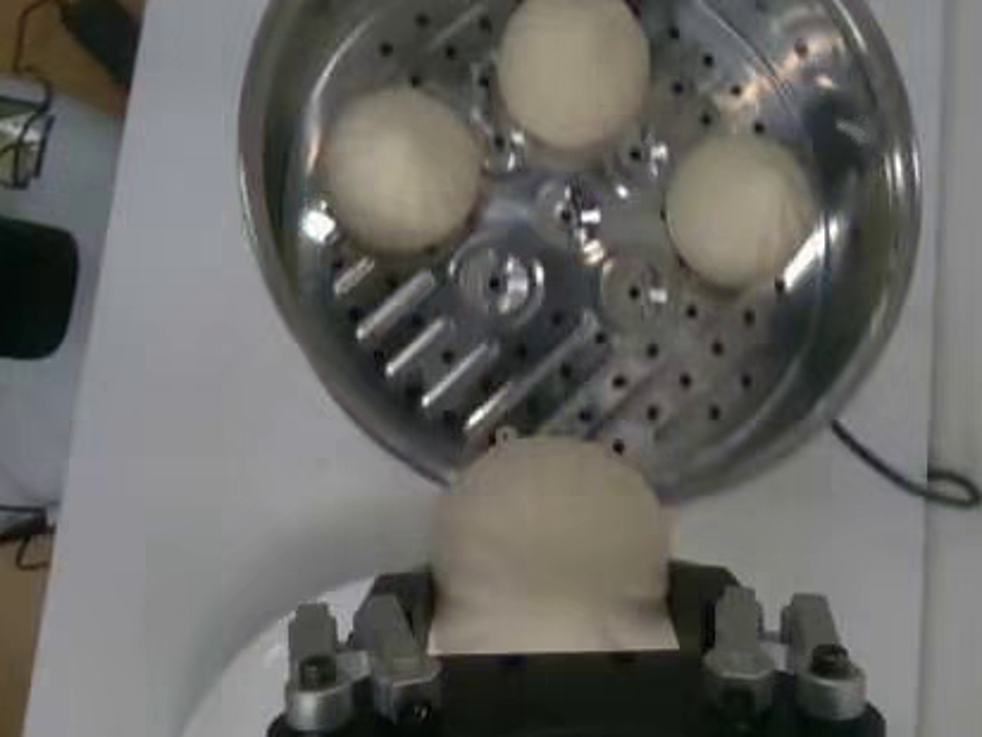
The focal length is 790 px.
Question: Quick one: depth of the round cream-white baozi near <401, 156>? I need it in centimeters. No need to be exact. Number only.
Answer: 35

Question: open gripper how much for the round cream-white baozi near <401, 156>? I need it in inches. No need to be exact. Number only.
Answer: 3

